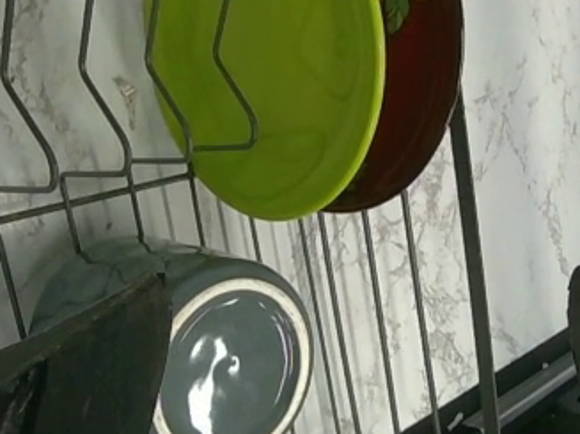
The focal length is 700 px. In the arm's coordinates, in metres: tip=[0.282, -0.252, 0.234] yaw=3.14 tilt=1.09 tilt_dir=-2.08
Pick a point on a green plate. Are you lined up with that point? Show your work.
Green plate: at (304, 29)
Where the gripper would land if lowered vertically: (38, 248)
Gap right in the image ≈ 0.065 m
Gap up in the image ≈ 0.088 m
Image right, in the arm's axes = (cos(yaw), sin(yaw)) = (cos(3.14), sin(3.14)) = (-1.000, 0.002)
Image up, in the arm's axes = (-sin(yaw), cos(yaw)) = (-0.002, -1.000)
Move = gap right × image right + gap up × image up = 0.065 × (-1.000, 0.002) + 0.088 × (-0.002, -1.000) = (-0.065, -0.088) m
Goal = tip + move = (0.282, -0.252) + (-0.065, -0.088) = (0.217, -0.340) m
Length of the move = √((-0.065)² + (-0.088)²) = 0.109 m
Lined up (within 0.02 m)? 0.109 ≥ 0.02, so no
